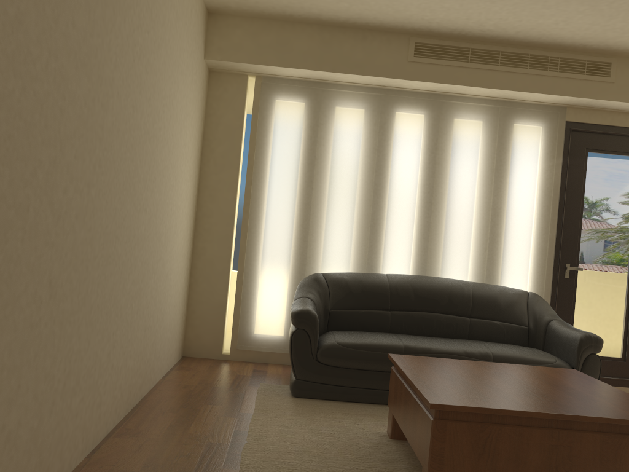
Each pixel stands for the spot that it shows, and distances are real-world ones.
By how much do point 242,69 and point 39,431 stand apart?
140 inches

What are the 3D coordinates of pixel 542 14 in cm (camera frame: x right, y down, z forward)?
(172, -167, 412)

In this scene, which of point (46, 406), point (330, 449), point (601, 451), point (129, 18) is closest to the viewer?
point (46, 406)

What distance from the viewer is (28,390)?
196 cm

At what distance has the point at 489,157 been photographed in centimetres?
502

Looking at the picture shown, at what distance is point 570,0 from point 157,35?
286 centimetres

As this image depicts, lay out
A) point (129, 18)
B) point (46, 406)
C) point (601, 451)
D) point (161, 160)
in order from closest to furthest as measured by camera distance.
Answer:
point (46, 406) < point (601, 451) < point (129, 18) < point (161, 160)

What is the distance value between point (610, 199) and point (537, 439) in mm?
3516

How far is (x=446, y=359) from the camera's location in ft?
11.0

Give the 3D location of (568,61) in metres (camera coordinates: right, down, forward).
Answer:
(2.26, -1.55, 4.85)

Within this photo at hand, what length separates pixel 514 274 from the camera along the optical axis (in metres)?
5.02

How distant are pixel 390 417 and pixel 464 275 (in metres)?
2.09

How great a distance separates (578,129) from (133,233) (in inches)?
162

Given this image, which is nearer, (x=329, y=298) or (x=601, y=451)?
(x=601, y=451)

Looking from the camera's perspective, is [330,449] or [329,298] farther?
[329,298]

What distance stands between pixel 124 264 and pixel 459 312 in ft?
9.21

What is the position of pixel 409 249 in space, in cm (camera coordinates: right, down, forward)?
(87, 13, 498)

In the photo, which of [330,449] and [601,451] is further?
[330,449]

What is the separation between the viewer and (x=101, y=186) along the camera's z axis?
250 centimetres

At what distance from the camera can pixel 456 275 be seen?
5.00 m

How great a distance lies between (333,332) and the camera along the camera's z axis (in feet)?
13.8

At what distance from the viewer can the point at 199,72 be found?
4.50 m

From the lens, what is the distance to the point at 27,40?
1739 millimetres
